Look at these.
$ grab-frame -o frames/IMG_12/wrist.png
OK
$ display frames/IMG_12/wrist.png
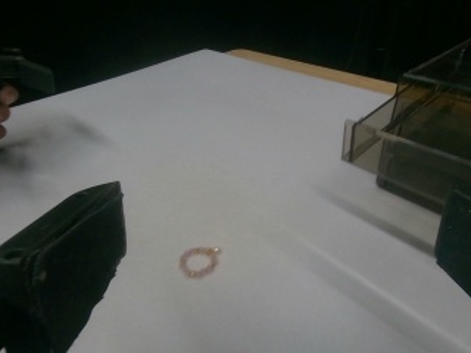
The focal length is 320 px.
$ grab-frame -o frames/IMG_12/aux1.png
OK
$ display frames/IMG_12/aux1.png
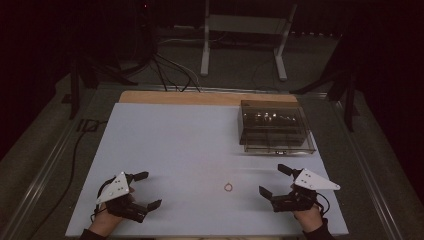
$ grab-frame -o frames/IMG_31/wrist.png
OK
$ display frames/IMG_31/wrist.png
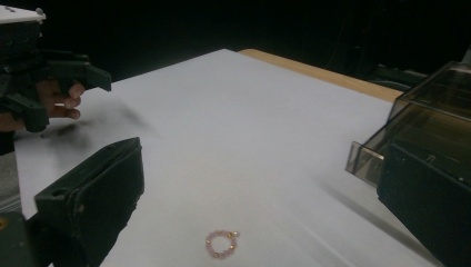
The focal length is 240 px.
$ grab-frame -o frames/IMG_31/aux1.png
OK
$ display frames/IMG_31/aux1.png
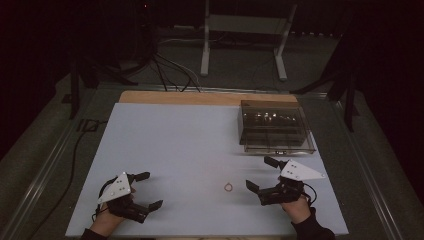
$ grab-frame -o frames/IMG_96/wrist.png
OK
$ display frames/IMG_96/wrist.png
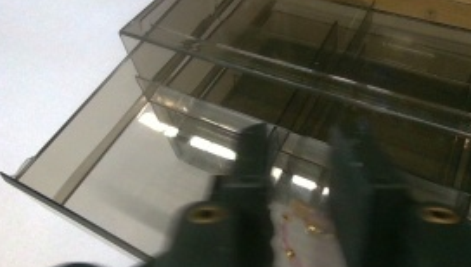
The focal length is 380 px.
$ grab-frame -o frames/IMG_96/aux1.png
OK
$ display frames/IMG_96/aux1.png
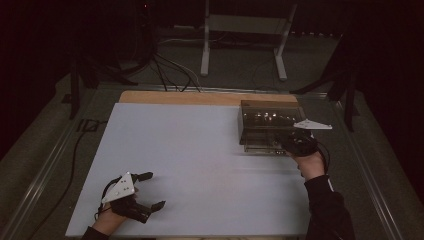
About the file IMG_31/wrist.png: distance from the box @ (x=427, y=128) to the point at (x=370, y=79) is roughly 184.5 centimetres
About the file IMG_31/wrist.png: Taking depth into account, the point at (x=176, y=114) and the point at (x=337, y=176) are 26.8 centimetres apart.
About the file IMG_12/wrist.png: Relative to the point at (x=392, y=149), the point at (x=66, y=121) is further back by 27.7 centimetres.
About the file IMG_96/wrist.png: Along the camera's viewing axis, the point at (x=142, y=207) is 23.6 centimetres out.
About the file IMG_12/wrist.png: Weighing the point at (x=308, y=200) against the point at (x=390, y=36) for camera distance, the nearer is the point at (x=308, y=200).
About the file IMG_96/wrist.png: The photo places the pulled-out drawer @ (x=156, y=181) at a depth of 24.6 centimetres.
